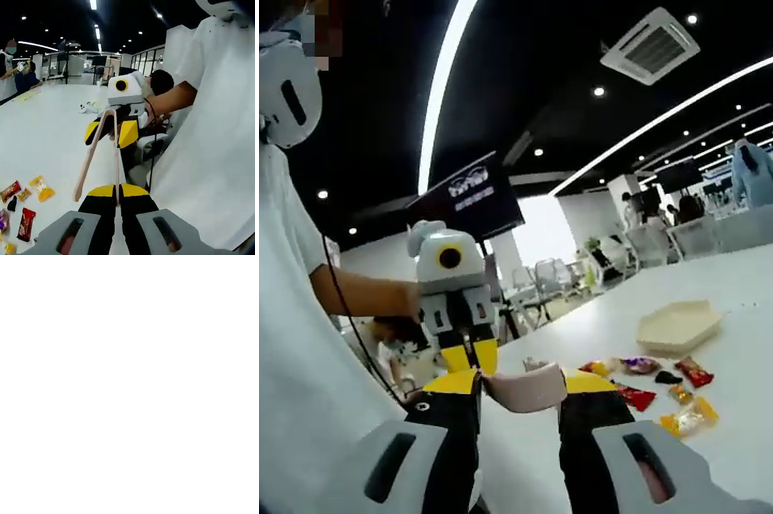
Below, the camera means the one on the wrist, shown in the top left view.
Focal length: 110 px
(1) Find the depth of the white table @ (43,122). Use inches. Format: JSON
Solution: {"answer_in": 18.9}
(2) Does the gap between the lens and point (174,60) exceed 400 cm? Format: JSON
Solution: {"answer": false}
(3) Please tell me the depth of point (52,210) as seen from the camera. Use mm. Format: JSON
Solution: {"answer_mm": 166}
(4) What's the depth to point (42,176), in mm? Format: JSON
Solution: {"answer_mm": 238}
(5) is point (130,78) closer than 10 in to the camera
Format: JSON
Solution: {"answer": true}
